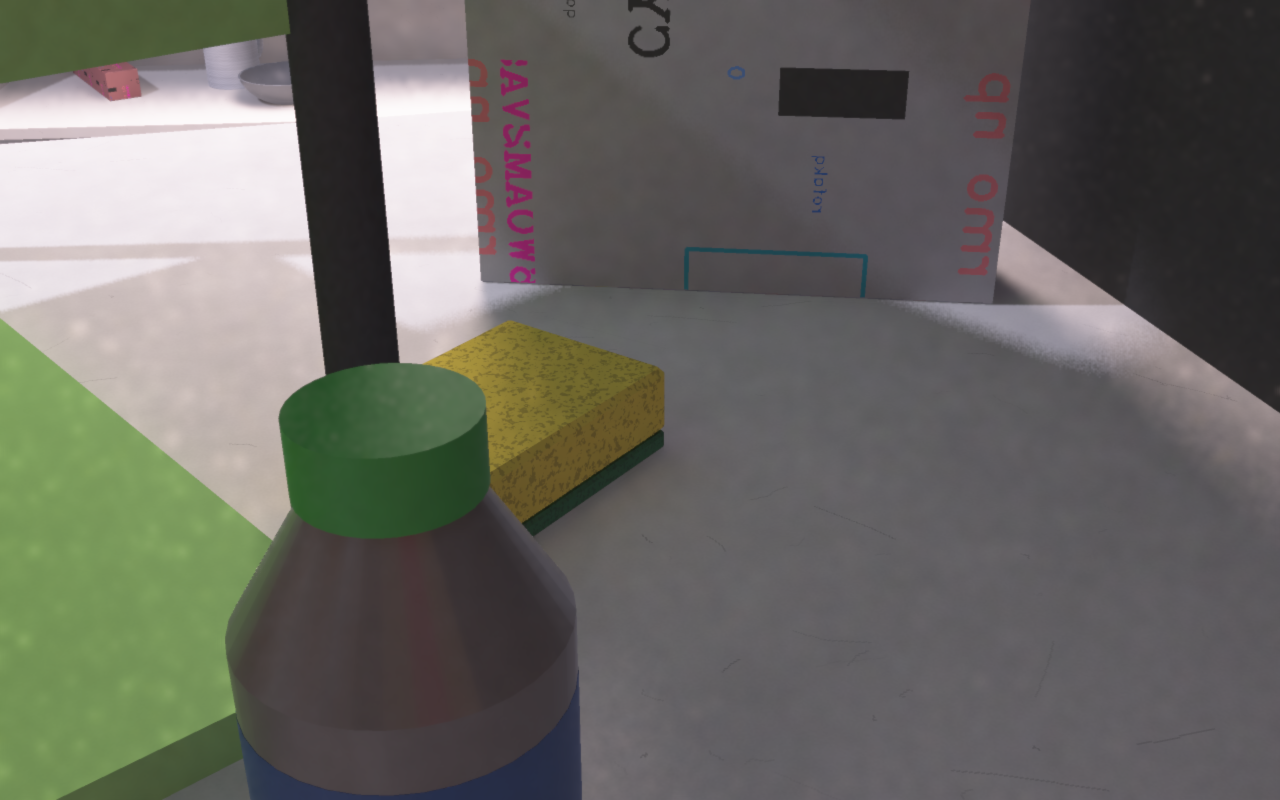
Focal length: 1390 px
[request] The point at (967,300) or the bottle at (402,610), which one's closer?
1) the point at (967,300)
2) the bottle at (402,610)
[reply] 2
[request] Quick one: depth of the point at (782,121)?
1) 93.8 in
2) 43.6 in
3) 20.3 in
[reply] 3
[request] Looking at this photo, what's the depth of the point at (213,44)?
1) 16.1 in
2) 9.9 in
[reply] 2
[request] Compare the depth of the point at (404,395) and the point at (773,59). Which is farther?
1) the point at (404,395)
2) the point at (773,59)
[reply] 2
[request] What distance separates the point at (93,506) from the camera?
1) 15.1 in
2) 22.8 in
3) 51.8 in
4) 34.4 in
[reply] 1
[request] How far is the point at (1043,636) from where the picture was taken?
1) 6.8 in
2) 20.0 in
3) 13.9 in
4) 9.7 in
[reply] 3
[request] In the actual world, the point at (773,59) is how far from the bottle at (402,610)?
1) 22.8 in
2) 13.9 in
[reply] 2
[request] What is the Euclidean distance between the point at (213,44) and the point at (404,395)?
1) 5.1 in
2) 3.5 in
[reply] 2
